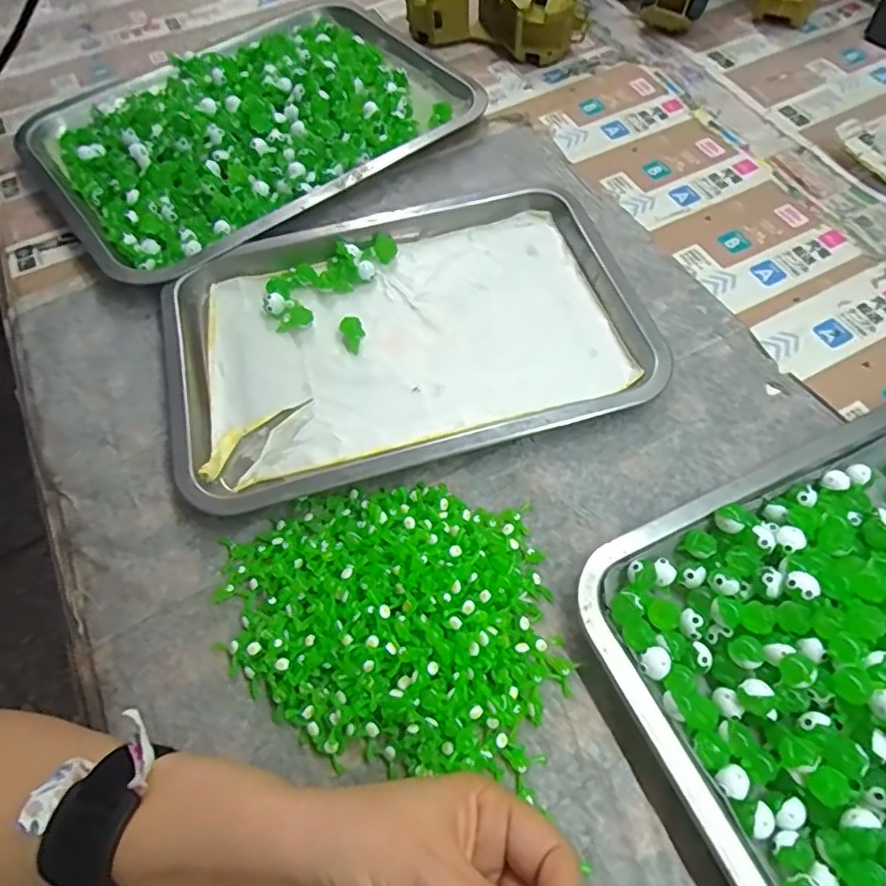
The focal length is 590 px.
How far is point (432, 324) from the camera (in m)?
0.392
